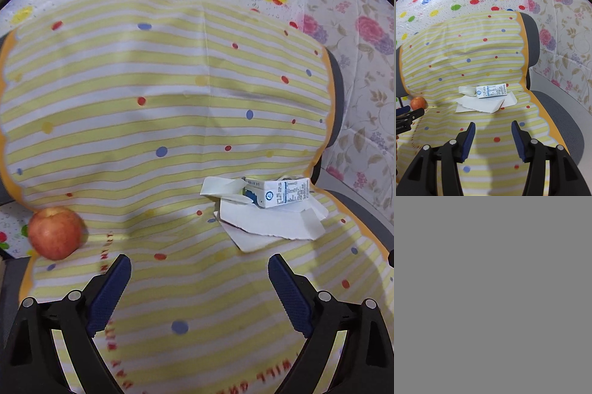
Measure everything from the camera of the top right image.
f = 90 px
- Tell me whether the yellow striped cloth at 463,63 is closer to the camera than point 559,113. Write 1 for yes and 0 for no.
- 0
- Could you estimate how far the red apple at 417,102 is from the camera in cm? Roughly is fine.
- 31 cm
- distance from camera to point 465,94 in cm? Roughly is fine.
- 35 cm
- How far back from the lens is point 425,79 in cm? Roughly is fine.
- 29 cm
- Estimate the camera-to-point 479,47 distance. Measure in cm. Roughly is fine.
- 29 cm
